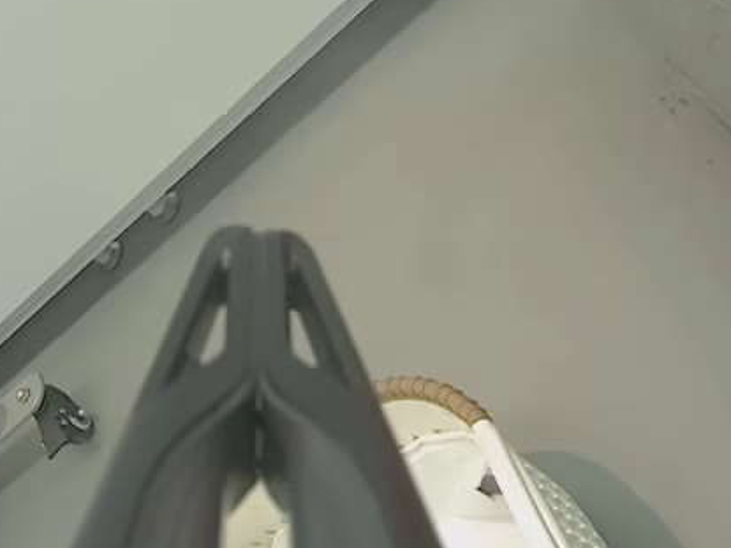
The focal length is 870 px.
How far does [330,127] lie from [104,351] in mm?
334

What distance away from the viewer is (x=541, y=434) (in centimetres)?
56.5

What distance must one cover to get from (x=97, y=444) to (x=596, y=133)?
0.54 metres

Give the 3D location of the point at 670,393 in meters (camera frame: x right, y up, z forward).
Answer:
(0.168, -0.066, 0.529)

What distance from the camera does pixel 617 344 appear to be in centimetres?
55.9

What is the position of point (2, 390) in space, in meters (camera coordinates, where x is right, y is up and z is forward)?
(-0.426, -0.140, 0.988)

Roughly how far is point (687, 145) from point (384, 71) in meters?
0.30

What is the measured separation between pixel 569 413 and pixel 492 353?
0.07 metres

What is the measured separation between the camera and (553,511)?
0.39 meters

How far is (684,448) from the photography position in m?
0.51

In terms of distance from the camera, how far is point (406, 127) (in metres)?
0.74

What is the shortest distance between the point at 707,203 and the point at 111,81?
0.47 meters

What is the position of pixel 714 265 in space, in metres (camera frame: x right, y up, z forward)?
(0.199, 0.007, 0.541)

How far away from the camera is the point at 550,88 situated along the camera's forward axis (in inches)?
26.22

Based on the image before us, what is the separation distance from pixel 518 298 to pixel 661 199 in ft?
0.36

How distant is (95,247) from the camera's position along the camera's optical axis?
0.85m

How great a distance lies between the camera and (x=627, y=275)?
57.1cm

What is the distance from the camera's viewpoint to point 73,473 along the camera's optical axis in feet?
2.76
